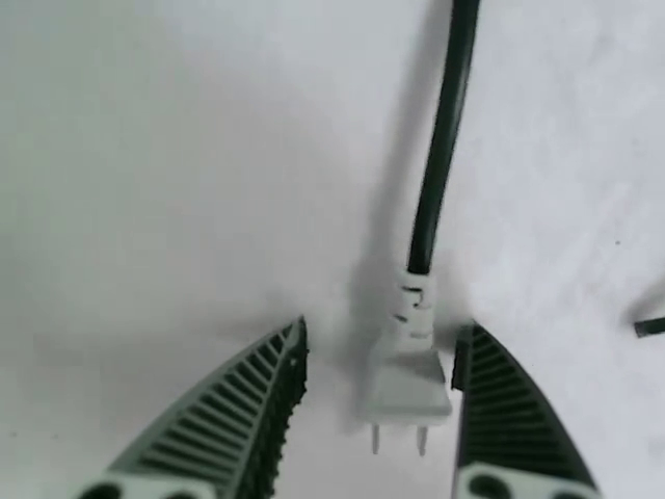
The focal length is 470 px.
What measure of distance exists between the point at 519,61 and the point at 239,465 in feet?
0.33

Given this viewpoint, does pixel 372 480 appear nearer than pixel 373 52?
No

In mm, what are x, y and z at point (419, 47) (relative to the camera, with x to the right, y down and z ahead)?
(22, -45, 108)

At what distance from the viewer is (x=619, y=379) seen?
5.47 inches

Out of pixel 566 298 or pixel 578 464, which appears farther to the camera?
pixel 566 298

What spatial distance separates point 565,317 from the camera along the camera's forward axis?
13.1 cm

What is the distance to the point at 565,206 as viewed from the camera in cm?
11.9

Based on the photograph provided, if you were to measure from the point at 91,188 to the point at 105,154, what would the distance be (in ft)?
0.03

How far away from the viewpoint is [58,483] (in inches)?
6.39

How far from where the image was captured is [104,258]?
129 millimetres

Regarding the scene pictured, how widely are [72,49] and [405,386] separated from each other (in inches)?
4.46

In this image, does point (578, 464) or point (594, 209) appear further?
point (594, 209)

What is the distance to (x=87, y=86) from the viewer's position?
113 millimetres

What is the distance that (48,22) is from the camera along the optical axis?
0.11m

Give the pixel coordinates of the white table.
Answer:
[157, 155]

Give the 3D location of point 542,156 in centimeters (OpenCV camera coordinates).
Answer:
(5.3, -2.1, 11.4)

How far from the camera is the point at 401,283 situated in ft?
0.39

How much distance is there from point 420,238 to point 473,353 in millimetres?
29
